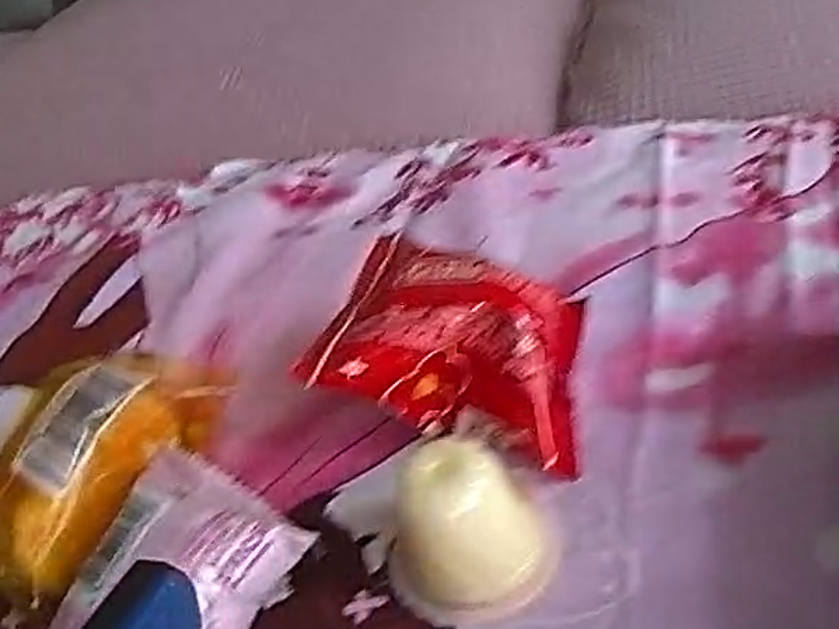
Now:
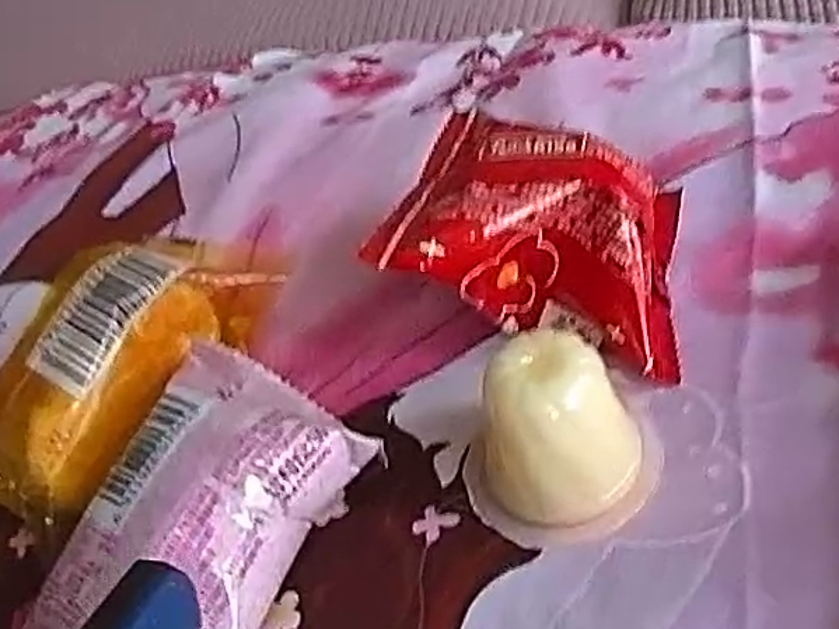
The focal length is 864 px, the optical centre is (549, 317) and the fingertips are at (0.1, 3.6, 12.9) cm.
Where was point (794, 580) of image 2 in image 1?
out of view
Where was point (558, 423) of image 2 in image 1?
[459, 522]
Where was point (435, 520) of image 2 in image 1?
[364, 602]
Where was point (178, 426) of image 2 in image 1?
[143, 522]
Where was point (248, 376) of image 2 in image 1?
[202, 478]
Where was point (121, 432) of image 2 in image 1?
[95, 526]
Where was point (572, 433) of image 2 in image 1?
[473, 530]
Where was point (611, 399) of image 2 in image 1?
[510, 499]
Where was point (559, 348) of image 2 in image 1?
[460, 455]
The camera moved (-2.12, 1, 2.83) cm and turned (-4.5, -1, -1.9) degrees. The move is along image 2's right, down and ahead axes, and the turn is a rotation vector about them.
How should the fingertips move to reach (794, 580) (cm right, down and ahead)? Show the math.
Match in image 1: out of view, so can't triangulate
Depth ≈ 17.0 cm
Right of the camera ≈ 5.1 cm
Down from the camera ≈ 5.5 cm
From the fingertips = (right, down, depth) - fingertips = (5.1, 5.5, 17.0) - (0.1, 3.6, 12.9) = (5.0, 1.9, 4.1) cm
Between the fingers? no
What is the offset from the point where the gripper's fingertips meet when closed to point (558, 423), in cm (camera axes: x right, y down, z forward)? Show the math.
Match in image 1: (459, 522)
Lens distortion: small
Without the rotation = (459, 522) rotated by (4.5, 1, 1.9) degrees = (470, 448)
Shift in x = 470 - 558 = -88 px
Pixels from centre = 470 - 549 = -79 px
Depth = (focal length × move right - pixels from centre × move ahead) / shift = (864 × (-2.12) - (-79) × 2.83) / (-88) = (-1831.68 - (-223.57)) / (-88) = -1608.11 / (-88) = 18.3 cm
Right of the camera = (x - centre x) × depth / focal length = (558 - 549) × 18.3 / 864 = 0.2 cm
Down from the camera = (y - centre y) × depth / focal length = (423 - 317) × 18.3 / 864 = 2.2 cm
From the fingertips = (right, down, depth) - fingertips = (0.2, 2.2, 18.3) - (0.1, 3.6, 12.9) = (0.1, -1.4, 5.4) cm
Between the fingers? no
